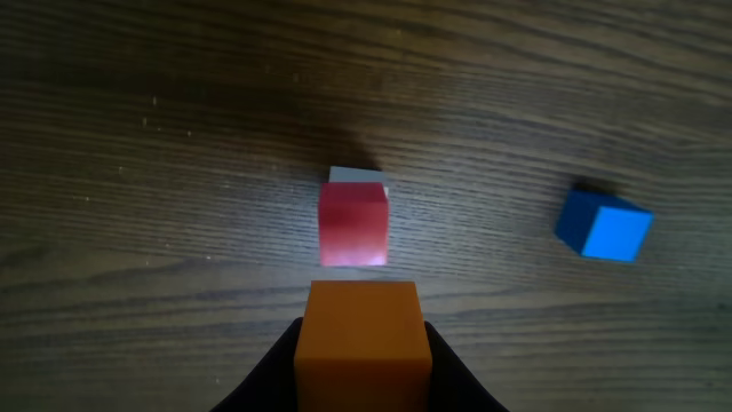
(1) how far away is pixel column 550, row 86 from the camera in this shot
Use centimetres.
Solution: 17.1 centimetres.
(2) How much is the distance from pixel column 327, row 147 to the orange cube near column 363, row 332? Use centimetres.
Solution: 11.7 centimetres.
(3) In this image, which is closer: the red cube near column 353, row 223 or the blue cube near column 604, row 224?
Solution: The red cube.
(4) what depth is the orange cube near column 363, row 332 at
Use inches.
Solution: 2.9 inches.
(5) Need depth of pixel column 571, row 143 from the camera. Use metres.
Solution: 0.180 metres.
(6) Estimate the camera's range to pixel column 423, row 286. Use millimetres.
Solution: 205 millimetres.
